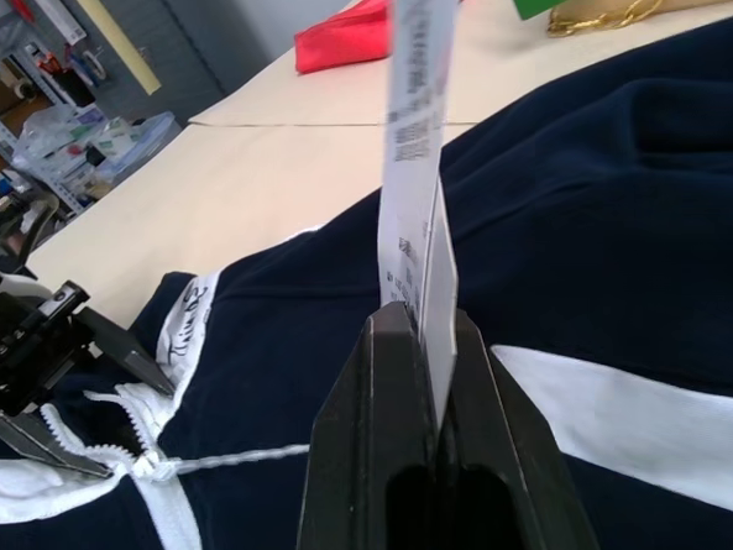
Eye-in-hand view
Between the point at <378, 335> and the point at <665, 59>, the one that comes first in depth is the point at <378, 335>.
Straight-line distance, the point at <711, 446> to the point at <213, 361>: 20.0 centimeters.
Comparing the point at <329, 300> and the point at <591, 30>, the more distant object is the point at <591, 30>.
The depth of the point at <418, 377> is 6.9 centimeters.
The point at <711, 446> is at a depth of 11.6 centimeters.
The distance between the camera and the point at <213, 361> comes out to 23.8 centimeters.
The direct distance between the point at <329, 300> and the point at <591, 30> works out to 28.5 centimeters.
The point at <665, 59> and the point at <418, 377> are 21.8 centimeters apart.
